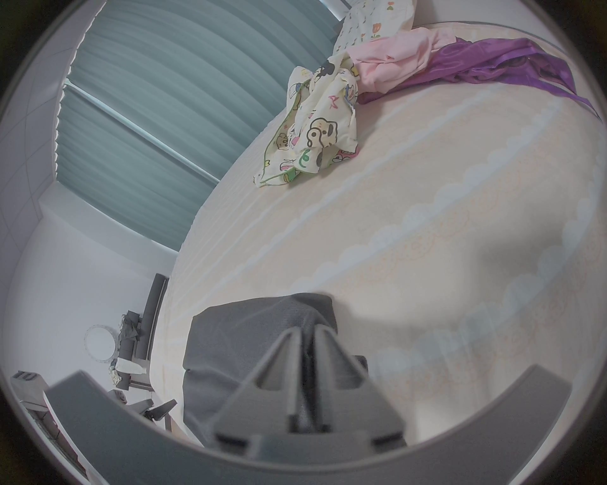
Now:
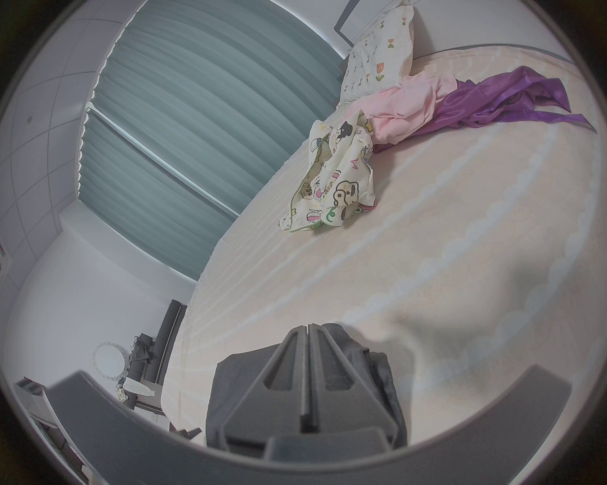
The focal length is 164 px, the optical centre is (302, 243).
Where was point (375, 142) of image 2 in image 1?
[361, 88]
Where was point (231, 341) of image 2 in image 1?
[204, 307]
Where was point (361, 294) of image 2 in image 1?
[335, 247]
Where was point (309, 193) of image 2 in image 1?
[286, 144]
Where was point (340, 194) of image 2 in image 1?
[315, 133]
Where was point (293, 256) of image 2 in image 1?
[266, 213]
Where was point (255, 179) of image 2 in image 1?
[239, 143]
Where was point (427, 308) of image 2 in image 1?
[416, 263]
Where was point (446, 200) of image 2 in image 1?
[439, 144]
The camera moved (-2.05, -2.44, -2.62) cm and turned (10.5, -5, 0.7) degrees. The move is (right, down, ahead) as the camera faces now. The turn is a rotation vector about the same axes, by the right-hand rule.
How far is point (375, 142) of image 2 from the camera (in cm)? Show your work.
Match in image 1: (361, 88)
Lens distortion: too large to triangulate
Depth ≈ 23.4 cm
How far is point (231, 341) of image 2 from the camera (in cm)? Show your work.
Match in image 1: (204, 307)
Lens distortion: too large to triangulate
Depth ≈ 30.5 cm
